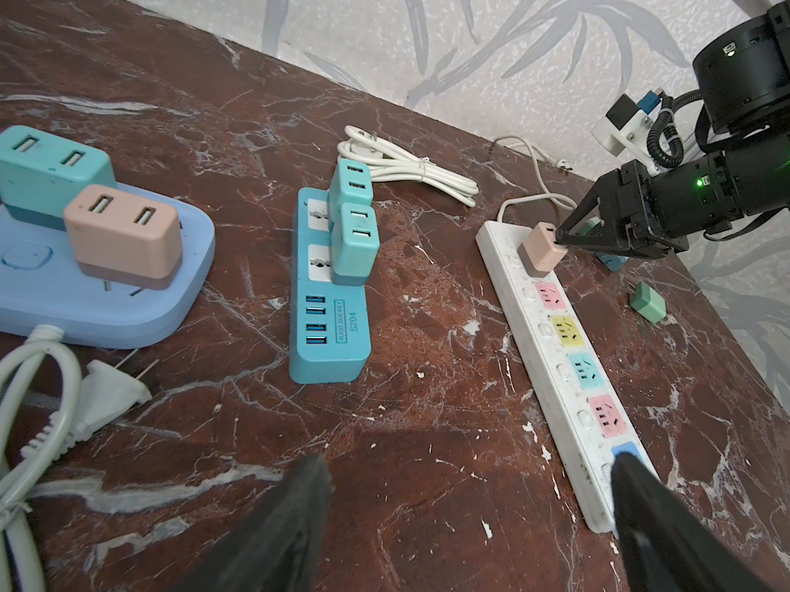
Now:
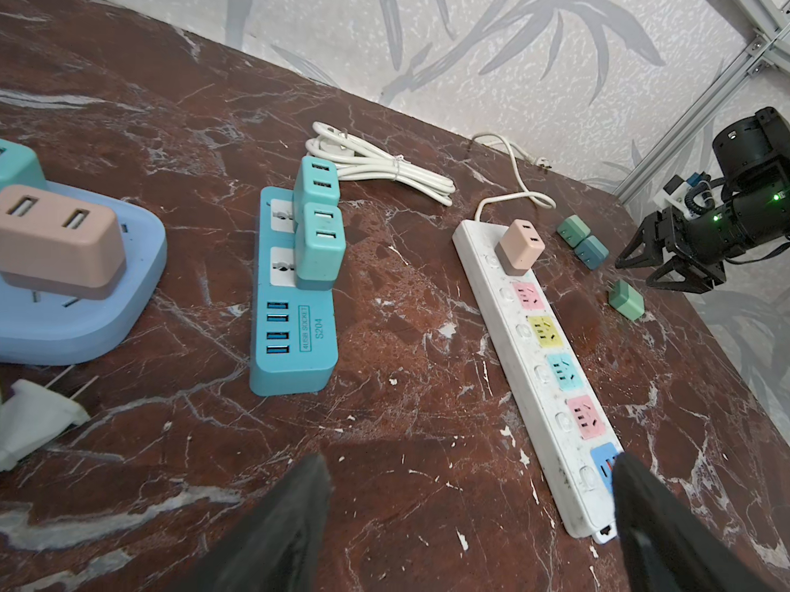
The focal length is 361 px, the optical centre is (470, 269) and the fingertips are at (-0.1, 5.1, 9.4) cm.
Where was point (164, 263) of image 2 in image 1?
[212, 257]
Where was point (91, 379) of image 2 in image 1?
[152, 362]
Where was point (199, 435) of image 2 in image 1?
[245, 417]
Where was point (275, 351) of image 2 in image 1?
[314, 342]
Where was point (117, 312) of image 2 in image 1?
[175, 301]
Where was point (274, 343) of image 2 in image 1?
[312, 334]
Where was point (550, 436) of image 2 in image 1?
[571, 433]
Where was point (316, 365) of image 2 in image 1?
[351, 356]
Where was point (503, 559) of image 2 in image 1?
[525, 549]
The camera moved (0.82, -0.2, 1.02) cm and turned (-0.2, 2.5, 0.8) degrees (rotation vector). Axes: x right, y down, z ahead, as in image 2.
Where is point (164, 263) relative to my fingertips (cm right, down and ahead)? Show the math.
In image 1: (212, 257)
Lens distortion: small
Corrected for the turn = (212, 257) rotated by (0.2, -2.5, -0.8) degrees = (187, 259)
Shift in x = 187 - 164 = 23 px
Pixels from centre = 187 - 470 = -283 px
Depth = (focal length * move right - pixels from centre * move ahead) / shift = (361 * 0.82 - (-283) * 1.02) / 23 = (296.02 - (-288.66)) / 23 = 584.68 / 23 = 25.4 cm
Right of the camera = (x - centre x) * depth / focal length = (164 - 470) * 25.4 / 361 = -21.5 cm
Down from the camera = (y - centre y) * depth / focal length = (263 - 269) * 25.4 / 361 = -0.4 cm
Offset = (right, down, depth) - fingertips = (-21.5, -0.4, 25.4) - (-0.1, 5.1, 9.4) = (-21.4, -5.5, 16.0) cm
Is that point where the fingertips would close? no
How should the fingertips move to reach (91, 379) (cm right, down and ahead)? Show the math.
In image 1: (152, 362)
Lens distortion: small
Corrected for the turn = (152, 362) rotated by (0.2, -2.5, -0.8) degrees = (125, 369)
Shift in x = 125 - 91 = 34 px
Pixels from centre = 125 - 470 = -345 px
Depth = (focal length * move right - pixels from centre * move ahead) / shift = (361 * 0.82 - (-345) * 1.02) / 34 = (296.02 - (-351.9)) / 34 = 647.92 / 34 = 19.1 cm
Right of the camera: about -20.1 cm
Down from the camera: about 5.5 cm
Offset = (right, down, depth) - fingertips = (-20.1, 5.5, 19.1) - (-0.1, 5.1, 9.4) = (-20.0, 0.4, 9.7) cm
Is that point where the fingertips would close? no
